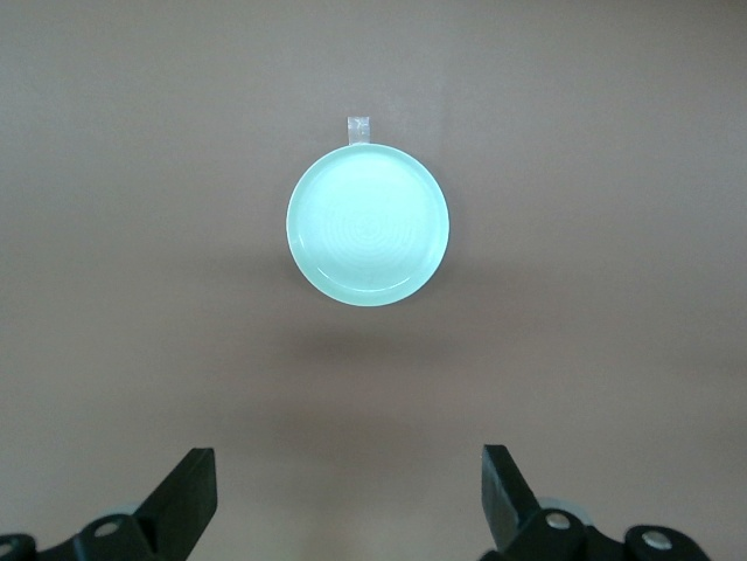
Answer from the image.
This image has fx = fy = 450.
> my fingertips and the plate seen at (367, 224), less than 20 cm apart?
No.
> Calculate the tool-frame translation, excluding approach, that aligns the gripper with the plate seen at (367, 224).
Left 0.2 cm, up 10.0 cm.
